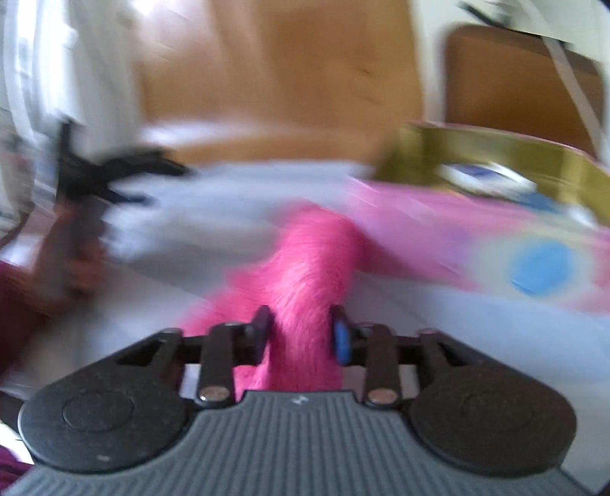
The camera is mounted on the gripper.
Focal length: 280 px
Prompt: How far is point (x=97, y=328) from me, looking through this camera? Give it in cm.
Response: The depth is 18.9 cm.

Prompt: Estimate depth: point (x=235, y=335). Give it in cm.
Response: Somewhere near 9.0 cm.

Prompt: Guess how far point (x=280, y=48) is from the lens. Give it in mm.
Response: 486 mm, roughly.

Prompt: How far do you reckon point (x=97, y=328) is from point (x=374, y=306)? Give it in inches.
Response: Estimated: 9.1 in.

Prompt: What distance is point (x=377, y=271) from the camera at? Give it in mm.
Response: I'd estimate 216 mm.

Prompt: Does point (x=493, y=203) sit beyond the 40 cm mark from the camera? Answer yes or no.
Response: No.

